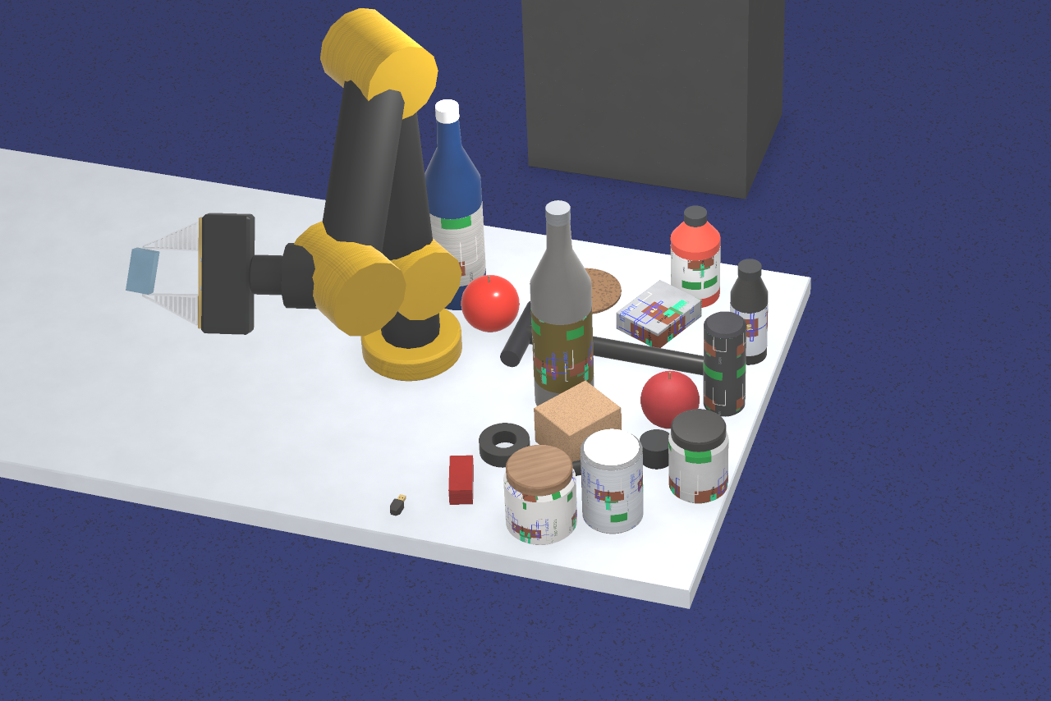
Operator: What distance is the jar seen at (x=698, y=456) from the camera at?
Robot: 3.44 m
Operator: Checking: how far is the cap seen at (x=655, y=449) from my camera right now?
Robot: 3.53 m
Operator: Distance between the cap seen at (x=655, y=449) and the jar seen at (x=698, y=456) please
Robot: 0.10 m
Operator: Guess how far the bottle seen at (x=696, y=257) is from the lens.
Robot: 3.74 m
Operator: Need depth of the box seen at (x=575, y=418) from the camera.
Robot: 3.54 m
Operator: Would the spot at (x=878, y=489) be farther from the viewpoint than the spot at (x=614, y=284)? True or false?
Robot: true
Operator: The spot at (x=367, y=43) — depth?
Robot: 3.41 m
